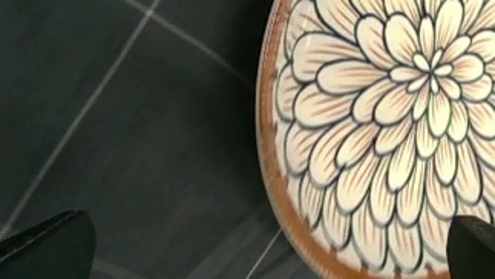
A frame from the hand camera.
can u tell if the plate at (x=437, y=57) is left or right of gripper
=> I'm going with right.
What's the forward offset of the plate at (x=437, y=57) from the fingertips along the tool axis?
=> About 12.7 centimetres.
